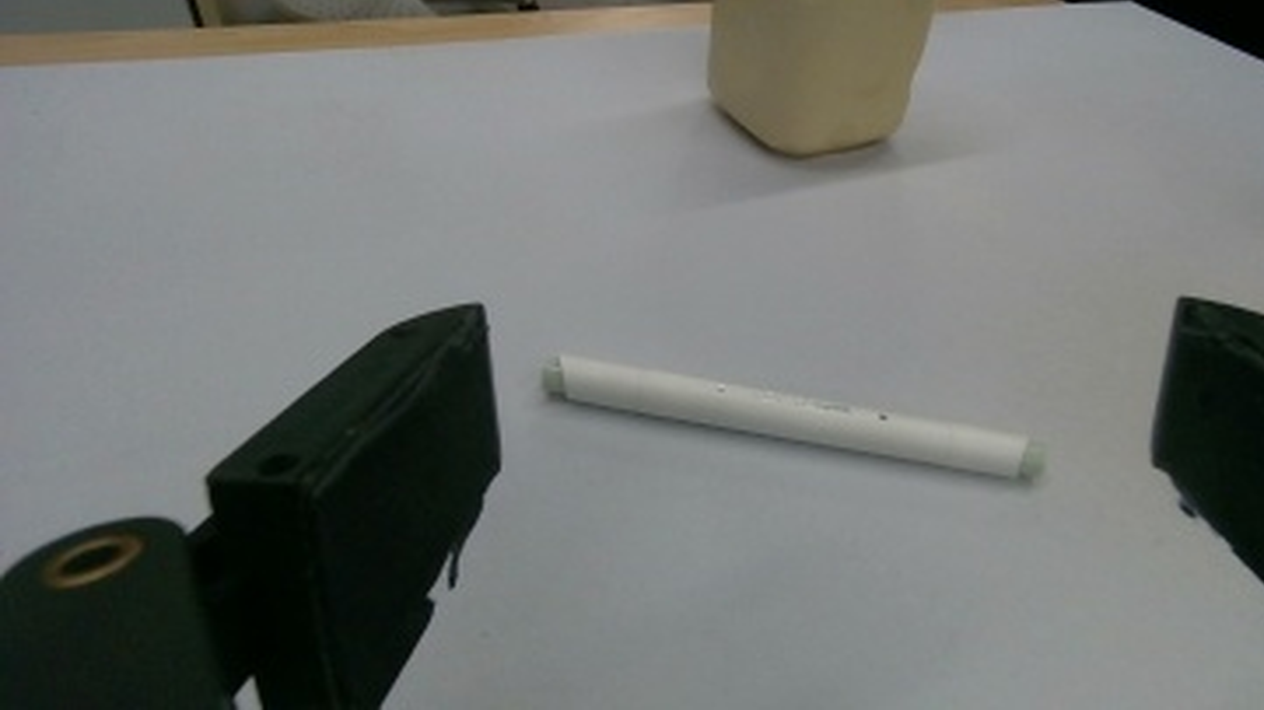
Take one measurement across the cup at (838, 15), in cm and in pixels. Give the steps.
Real span ≈ 9.5 cm
Endpoints: (716, 1), (929, 26)
Span in pixels = √((929 − 716)² + (26 − 1)²) = 214 px
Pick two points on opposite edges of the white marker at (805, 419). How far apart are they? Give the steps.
Real span ≈ 14.6 cm
Endpoints: (543, 374), (1040, 460)
Span in pixels = √((1040 − 543)² + (460 − 374)²) = 504 px
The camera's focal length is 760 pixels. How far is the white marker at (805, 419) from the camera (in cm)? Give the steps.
Distance from the camera = focal length × real span ÷ span in pixels = 760 × 14.6 ÷ 504 = 22.0 cm
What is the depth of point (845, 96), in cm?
33.8
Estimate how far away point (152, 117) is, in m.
0.318
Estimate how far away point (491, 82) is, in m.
0.383
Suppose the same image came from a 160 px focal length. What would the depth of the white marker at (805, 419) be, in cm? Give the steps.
Distance from the camera = focal length × real span ÷ span in pixels = 160 × 14.6 ÷ 504 = 4.6 cm
